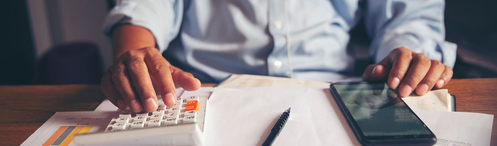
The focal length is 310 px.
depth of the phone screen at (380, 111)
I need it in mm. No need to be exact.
346 mm.
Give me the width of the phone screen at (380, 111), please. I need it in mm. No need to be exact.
58 mm.
